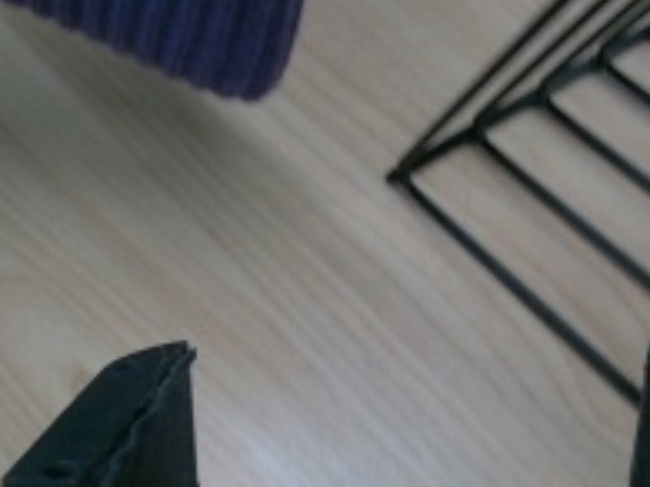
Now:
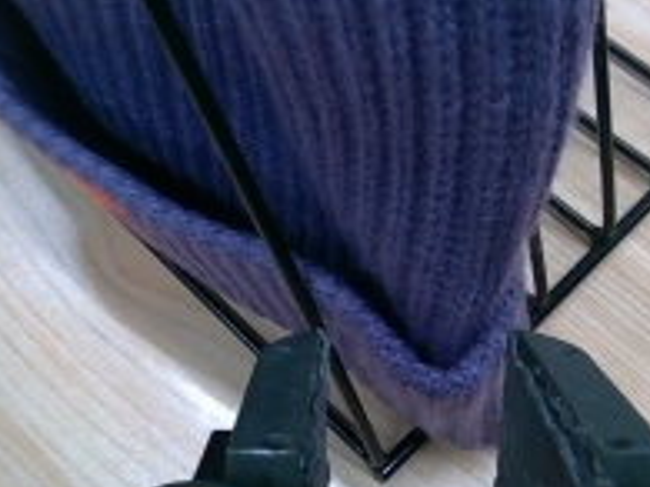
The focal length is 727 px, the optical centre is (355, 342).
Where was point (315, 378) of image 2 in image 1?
on the gripper
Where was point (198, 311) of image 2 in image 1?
out of view
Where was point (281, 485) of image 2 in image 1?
on the gripper
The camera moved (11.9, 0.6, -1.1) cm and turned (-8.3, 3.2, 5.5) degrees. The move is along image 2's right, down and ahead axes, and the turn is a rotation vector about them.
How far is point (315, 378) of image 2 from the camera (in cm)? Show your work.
In image 1: it moves with the camera, so can't triangulate
Depth by eye ≈ 8.5 cm
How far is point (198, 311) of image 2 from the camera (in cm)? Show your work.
In image 1: out of view, so can't triangulate
Depth by eye ≈ 20.0 cm
